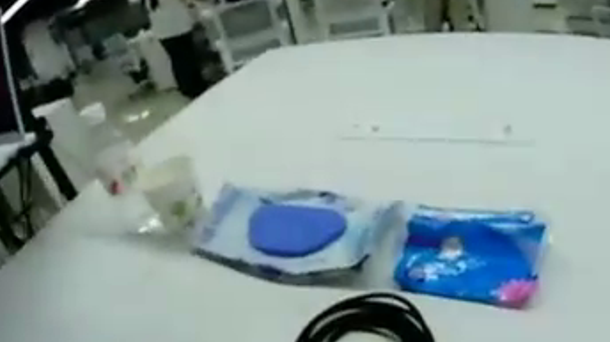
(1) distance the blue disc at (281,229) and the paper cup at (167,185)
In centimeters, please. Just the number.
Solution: 13.5
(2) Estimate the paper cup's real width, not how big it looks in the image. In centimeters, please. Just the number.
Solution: 6.0
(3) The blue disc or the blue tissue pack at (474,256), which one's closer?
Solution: blue tissue pack
